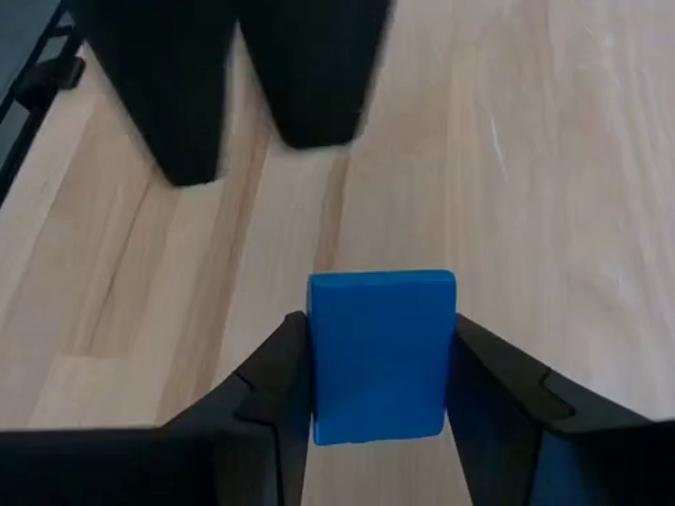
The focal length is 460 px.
From the lens, the blue block located at 381,354 is about 9.1 centimetres away.
From the viewpoint of this photo, the spot at 412,153 is 21.7 centimetres away.
Comparing the spot at 266,454 and the spot at 453,212, the more distant object is the spot at 453,212.
Of the spot at 104,420 and the spot at 648,339, the one farther from the camera is the spot at 104,420.
The z-distance from the camera to the spot at 582,82 is 20.8 centimetres.
The actual distance between the blue block located at 381,354 and the spot at 266,454 is close to 3.6 centimetres.
As the crow flies, the spot at 412,153 to the spot at 104,420 is 18.6 centimetres.
Measured from the camera, the spot at 24,37 is 208.2 centimetres away.
